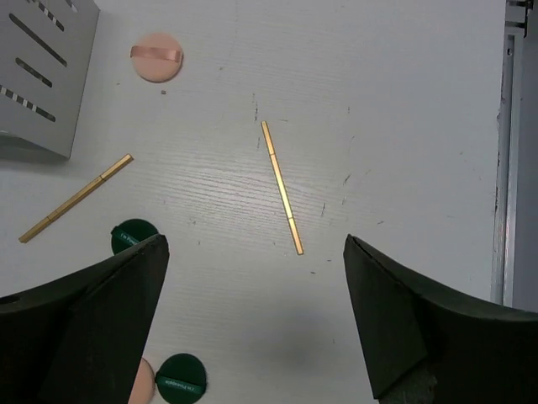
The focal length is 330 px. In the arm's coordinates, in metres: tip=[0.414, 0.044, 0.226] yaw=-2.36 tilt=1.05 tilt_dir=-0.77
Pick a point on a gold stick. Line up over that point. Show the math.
Gold stick: pixel (59, 212)
Going straight down, the gripper lands at: (268, 254)
Gap right in the picture ≈ -0.234 m
Gap up in the picture ≈ 0.043 m
Picture right, in the arm's axes = (cos(yaw), sin(yaw)) = (cos(-2.36), sin(-2.36)) = (-0.710, -0.704)
Picture up, in the arm's axes = (-sin(yaw), cos(yaw)) = (0.704, -0.710)
Move = gap right · picture right + gap up · picture up = -0.234 · (-0.710, -0.704) + 0.043 · (0.704, -0.710) = (0.196, 0.134) m
New position = tip + move = (0.414, 0.044) + (0.196, 0.134) = (0.610, 0.178) m
Distance to move = √(0.196² + 0.134²) = 0.237 m
Lined up already (within 0.02 m)? 0.237 ≥ 0.02, so no
